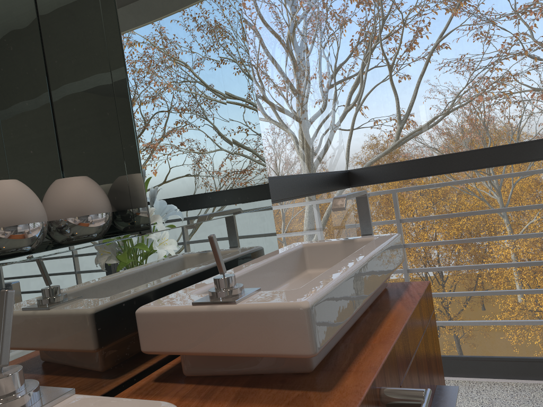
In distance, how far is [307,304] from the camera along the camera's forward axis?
720mm

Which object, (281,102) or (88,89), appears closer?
(88,89)

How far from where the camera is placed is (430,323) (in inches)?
50.5

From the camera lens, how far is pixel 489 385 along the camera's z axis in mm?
2165

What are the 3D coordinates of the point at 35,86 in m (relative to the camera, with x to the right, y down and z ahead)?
(-0.53, -0.25, 1.06)

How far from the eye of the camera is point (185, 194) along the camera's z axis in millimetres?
1116

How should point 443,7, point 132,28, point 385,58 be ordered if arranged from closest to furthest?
point 132,28
point 443,7
point 385,58

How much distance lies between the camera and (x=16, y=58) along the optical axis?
1027 millimetres

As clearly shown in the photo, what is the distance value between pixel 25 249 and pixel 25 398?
0.41 metres

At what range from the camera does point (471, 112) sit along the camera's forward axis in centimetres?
1712

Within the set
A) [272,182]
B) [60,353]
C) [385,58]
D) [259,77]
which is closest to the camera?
[60,353]

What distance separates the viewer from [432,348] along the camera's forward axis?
1260mm

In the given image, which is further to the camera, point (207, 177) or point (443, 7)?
point (443, 7)

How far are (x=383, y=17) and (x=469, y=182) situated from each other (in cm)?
959

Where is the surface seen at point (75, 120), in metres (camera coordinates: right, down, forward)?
(-0.44, -0.18, 1.06)

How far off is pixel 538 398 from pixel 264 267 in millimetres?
1532

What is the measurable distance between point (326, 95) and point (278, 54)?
34.9 feet

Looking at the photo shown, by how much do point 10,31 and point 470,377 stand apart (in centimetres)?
232

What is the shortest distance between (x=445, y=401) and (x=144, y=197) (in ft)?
2.84

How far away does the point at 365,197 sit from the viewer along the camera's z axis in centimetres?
157

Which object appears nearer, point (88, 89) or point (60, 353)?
point (60, 353)

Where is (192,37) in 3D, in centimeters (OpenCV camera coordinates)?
(-21, -42, 123)

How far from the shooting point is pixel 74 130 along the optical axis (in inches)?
42.0
